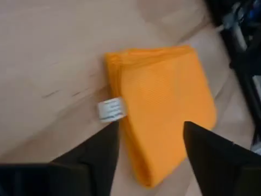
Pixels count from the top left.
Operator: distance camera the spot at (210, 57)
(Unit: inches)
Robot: The depth is 15.1 in.
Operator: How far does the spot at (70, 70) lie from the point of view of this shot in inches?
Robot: Roughly 6.5 in.
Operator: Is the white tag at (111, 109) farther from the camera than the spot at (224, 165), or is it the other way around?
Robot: It would be the white tag at (111, 109).
